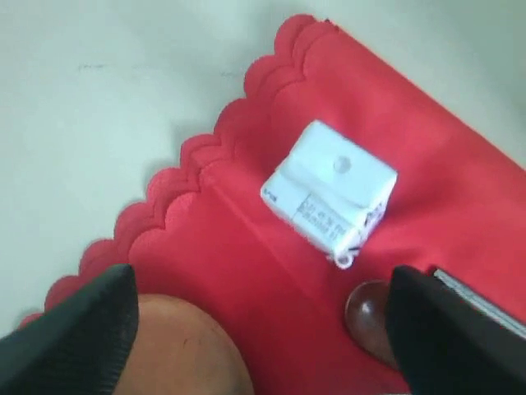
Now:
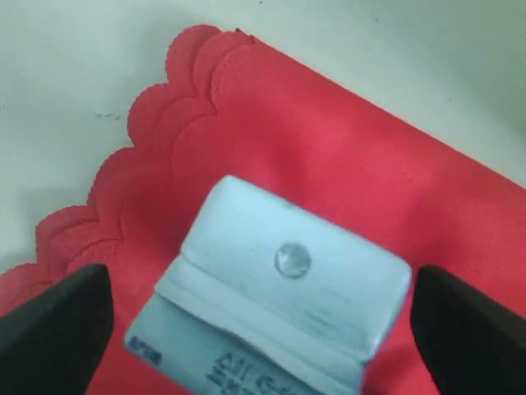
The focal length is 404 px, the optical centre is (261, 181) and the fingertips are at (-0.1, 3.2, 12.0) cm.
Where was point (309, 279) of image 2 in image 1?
[348, 174]
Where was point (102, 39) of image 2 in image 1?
[229, 17]
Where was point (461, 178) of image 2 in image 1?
[466, 143]
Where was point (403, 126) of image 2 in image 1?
[433, 102]
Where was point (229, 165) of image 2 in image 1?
[310, 117]
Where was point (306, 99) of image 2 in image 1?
[368, 77]
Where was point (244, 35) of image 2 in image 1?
[331, 25]
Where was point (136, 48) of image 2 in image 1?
[253, 27]
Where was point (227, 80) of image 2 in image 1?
[316, 57]
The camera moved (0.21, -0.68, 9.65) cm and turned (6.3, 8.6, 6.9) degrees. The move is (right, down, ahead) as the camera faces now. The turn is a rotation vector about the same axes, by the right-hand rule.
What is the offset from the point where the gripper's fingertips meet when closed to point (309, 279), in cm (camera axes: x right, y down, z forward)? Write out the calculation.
Same point in image 1: (348, 174)
Lens distortion: small
Corrected for the turn = (348, 174) rotated by (-6.3, -8.6, -6.9) degrees = (288, 212)
Parallax in y = 212 - 279 = -67 px
Pixels from centre = 212 - 181 = 31 px
Depth = (focal length * move down - pixels from centre * move ahead) / parallax = (404 * (-0.68) - 31 * 9.65) / (-67) = (-274.72 - 299.15) / (-67) = -573.87 / (-67) = 8.6 cm
Right of the camera = (x - centre x) * depth / focal length = (309 - 261) * 8.6 / 404 = 1.0 cm
Down from the camera = (y - centre y) * depth / focal length = (279 - 181) * 8.6 / 404 = 2.1 cm
From the fingertips = (right, down, depth) - fingertips = (1.0, 2.1, 8.6) - (-0.1, 3.2, 12.0) = (1.1, -1.1, -3.4) cm
Between the fingers? no
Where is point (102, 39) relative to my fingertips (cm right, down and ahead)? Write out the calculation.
Same point in image 1: (229, 17)
Lens distortion: small
Corrected for the turn = (229, 17) rotated by (-6.3, -8.6, -6.9) degrees = (152, 72)
Parallax in x = 152 - 102 = 50 px
Pixels from centre = 152 - 261 = -109 px
Depth = (focal length * move right - pixels from centre * move ahead) / parallax = (404 * 0.21 - (-109) * 9.65) / 50 = (84.84 - (-1051.85)) / 50 = 1136.69 / 50 = 22.7 cm
Right of the camera = (x - centre x) * depth / focal length = (102 - 261) * 22.7 / 404 = -8.9 cm
Down from the camera = (y - centre y) * depth / focal length = (39 - 181) * 22.7 / 404 = -8.0 cm
From the fingertips = (right, down, depth) - fingertips = (-8.9, -8.0, 22.7) - (-0.1, 3.2, 12.0) = (-8.8, -11.2, 10.7) cm
Between the fingers? no
